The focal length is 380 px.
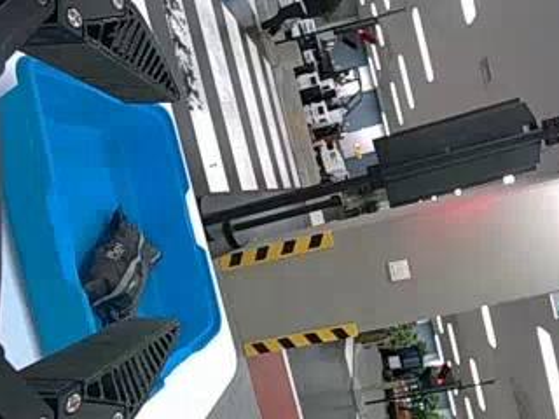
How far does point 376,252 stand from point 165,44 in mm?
1981

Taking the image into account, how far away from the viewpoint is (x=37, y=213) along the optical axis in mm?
328

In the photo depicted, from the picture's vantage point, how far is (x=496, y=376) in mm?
6235

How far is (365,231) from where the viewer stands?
2.458m

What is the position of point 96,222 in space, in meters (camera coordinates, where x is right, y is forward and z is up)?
(-0.211, 0.466, -0.015)

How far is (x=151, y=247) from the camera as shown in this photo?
0.486 metres

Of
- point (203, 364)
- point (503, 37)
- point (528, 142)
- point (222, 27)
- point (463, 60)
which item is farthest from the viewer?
point (463, 60)

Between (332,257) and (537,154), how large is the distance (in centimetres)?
134.6

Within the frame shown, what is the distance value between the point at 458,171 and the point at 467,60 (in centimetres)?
372.3

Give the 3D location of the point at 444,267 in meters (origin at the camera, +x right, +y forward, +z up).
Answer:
(1.070, 2.356, -0.380)

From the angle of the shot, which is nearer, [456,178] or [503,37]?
[456,178]

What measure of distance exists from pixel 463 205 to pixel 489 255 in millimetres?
364

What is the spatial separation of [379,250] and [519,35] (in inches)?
96.50

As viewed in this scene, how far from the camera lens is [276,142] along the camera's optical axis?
561.3cm

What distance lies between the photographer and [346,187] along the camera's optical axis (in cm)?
172.3

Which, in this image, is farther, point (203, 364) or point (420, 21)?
point (420, 21)

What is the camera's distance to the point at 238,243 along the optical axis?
308.6 centimetres

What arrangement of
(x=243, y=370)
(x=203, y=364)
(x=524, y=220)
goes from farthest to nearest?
(x=243, y=370) → (x=524, y=220) → (x=203, y=364)

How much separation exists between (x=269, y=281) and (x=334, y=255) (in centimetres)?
48.0

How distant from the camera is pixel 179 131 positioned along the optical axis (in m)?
2.569

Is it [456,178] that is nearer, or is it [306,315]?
[456,178]

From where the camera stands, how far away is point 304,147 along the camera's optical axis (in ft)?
26.139

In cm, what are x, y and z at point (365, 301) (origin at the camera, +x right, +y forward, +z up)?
(57.8, 247.6, -61.0)
